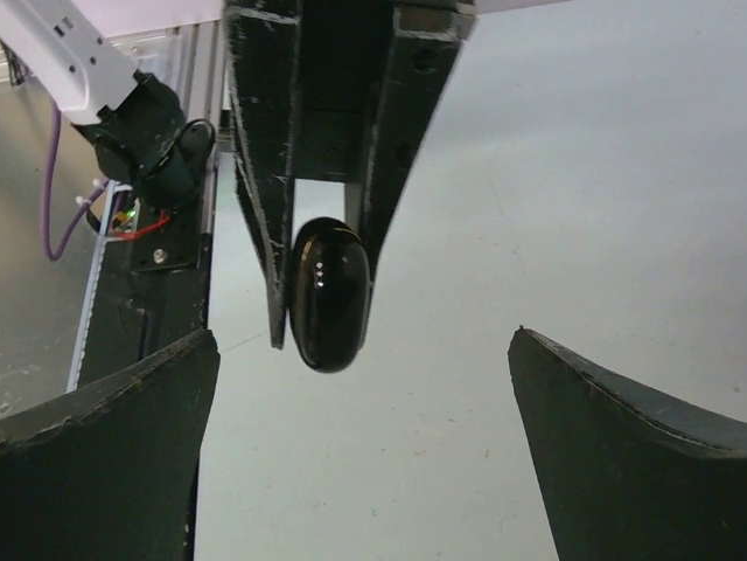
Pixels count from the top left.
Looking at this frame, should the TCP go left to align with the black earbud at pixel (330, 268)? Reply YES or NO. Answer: YES.
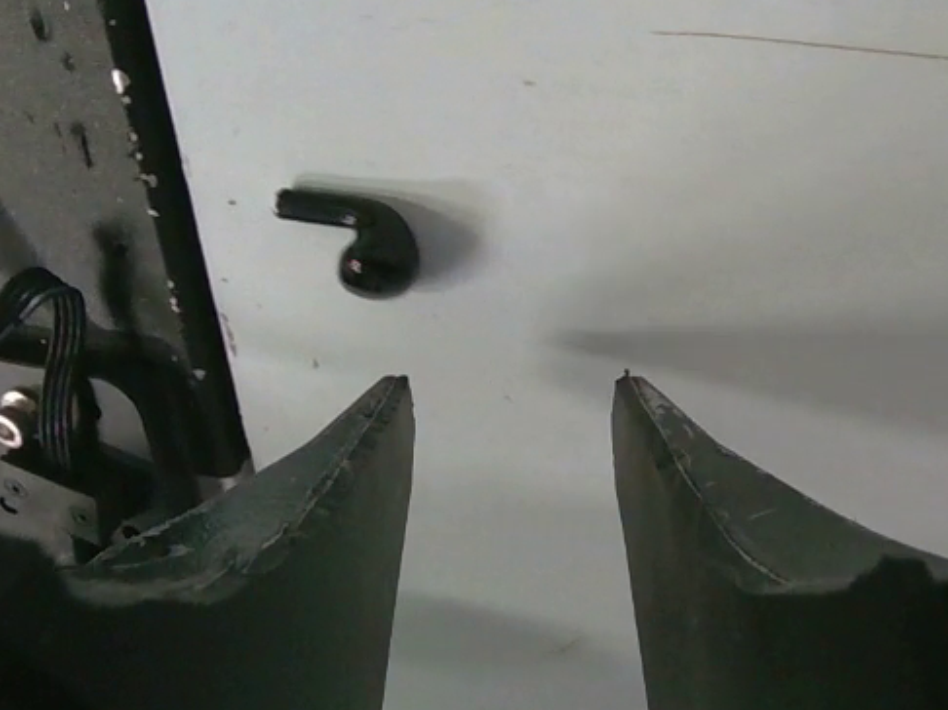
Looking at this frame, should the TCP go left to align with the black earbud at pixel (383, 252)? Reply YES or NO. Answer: YES.
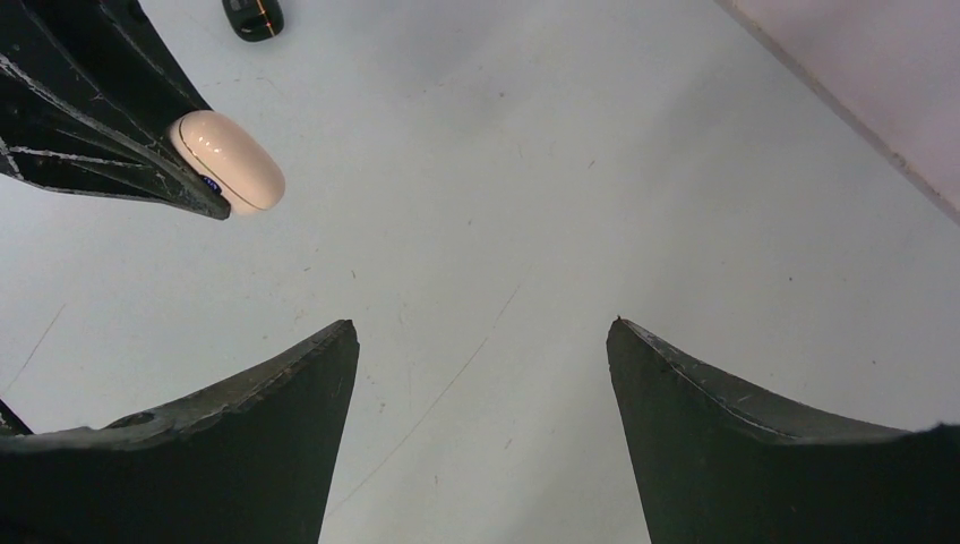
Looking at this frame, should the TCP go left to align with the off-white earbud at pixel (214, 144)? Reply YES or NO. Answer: YES.
